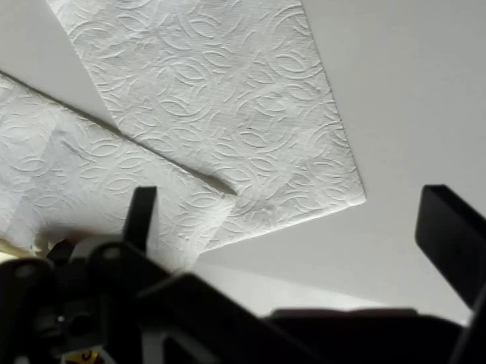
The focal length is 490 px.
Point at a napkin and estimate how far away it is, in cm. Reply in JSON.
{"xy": [182, 18], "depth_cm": 39.2}
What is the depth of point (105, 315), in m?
0.12
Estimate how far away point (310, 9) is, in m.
0.38
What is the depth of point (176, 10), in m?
0.39
